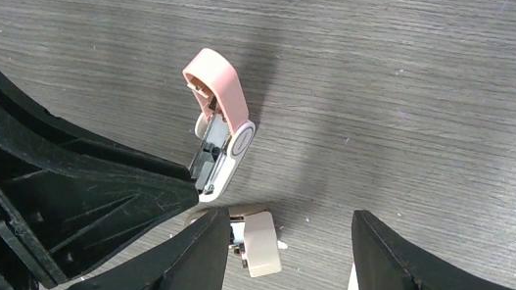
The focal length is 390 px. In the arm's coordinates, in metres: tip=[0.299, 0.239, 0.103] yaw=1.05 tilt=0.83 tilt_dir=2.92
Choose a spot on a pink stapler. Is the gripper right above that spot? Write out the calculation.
Pink stapler: pixel (212, 172)
Going straight down, the gripper lands at: (337, 188)
Gap right in the image ≈ -0.078 m
Gap up in the image ≈ 0.009 m
Image right, in the arm's axes = (cos(yaw), sin(yaw)) = (cos(1.05), sin(1.05)) = (0.498, 0.867)
Image up, in the arm's axes = (-sin(yaw), cos(yaw)) = (-0.867, 0.498)
Move = gap right * image right + gap up * image up = -0.078 * (0.498, 0.867) + 0.009 * (-0.867, 0.498) = (-0.047, -0.063) m
Goal = tip + move = (0.299, 0.239) + (-0.047, -0.063) = (0.252, 0.176) m
Distance to move = sqrt((-0.047)^2 + (-0.063)^2) = 0.079 m
Lined up (within 0.02 m)? 0.079 >= 0.02, so no
